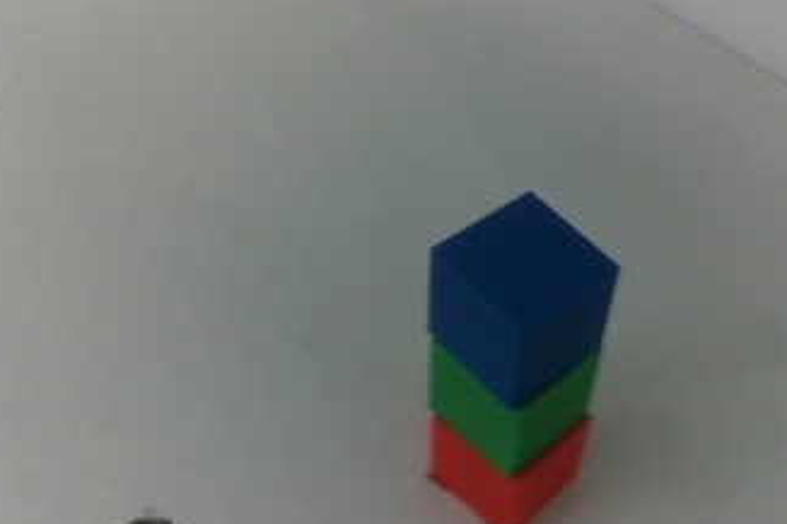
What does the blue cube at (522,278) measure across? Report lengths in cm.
7.0 centimetres
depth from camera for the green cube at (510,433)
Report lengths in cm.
43.0 centimetres
